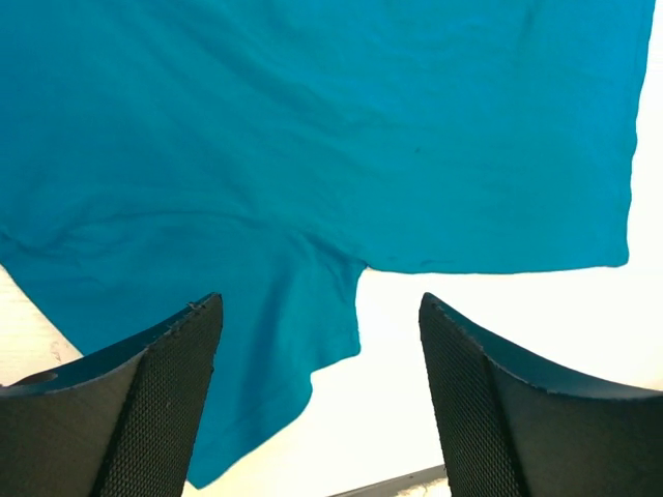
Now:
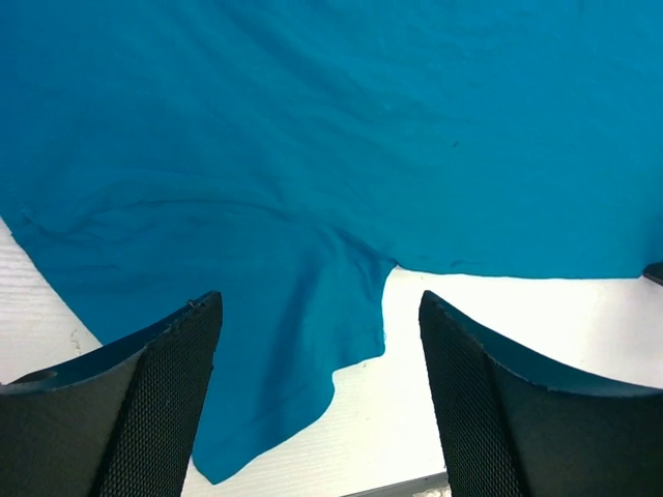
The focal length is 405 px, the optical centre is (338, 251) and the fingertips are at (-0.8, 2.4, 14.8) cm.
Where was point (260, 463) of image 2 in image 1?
[243, 466]
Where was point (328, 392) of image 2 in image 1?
[306, 393]
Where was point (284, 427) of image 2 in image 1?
[264, 427]
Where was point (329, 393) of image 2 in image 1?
[307, 394]
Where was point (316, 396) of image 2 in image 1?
[294, 396]
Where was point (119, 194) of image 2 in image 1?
[94, 208]
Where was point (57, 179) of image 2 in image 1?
[34, 196]
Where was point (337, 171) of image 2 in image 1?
[305, 180]
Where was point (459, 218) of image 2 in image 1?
[426, 220]
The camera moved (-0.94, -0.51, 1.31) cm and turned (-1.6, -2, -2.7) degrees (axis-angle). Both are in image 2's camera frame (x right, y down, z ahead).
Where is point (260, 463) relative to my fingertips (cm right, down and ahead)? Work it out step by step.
In image 1: (243, 466)
Lens distortion: small
Without the rotation = (243, 466) rotated by (1.6, 2, 2.7) degrees = (250, 446)
Shift in y = 446 − 463 = -17 px
Pixels from centre = 446 − 251 = 195 px
Depth = (focal length × move down − pixels from centre × move ahead) ÷ shift = (405 × (-0.51) − 195 × 1.31) ÷ (-17) = (-206.55 − 255.45) ÷ (-17) = -462 ÷ (-17) = 27.2 cm
Right of the camera ≈ -5.3 cm
Down from the camera ≈ 14.4 cm
Offset = (right, down, depth) − fingertips = (-5.3, 14.4, 27.2) − (-0.8, 2.4, 14.8) = (-4.5, 12.0, 12.4) cm
Between the fingers? no
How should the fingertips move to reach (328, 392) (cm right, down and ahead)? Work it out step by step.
In image 1: (306, 393)
Lens distortion: small
Without the rotation = (306, 393) rotated by (1.6, 2, 2.7) degrees = (314, 379)
Shift in x = 314 − 328 = -14 px
Pixels from centre = 314 − 338 = -24 px
Depth = (focal length × move right − pixels from centre × move ahead) ÷ shift = (405 × (-0.94) − (-24) × 1.31) ÷ (-14) = (-380.7 − (-31.44)) ÷ (-14) = -349.26 ÷ (-14) = 24.9 cm
Right of the camera = (x − centre x) × depth ÷ focal length = (328 − 338) × 24.9 ÷ 405 = -0.6 cm
Down from the camera = (y − centre y) × depth ÷ focal length = (392 − 251) × 24.9 ÷ 405 = 8.7 cm
Offset = (right, down, depth) − fingertips = (-0.6, 8.7, 24.9) − (-0.8, 2.4, 14.8) = (0.2, 6.3, 10.1) cm
Between the fingers? no
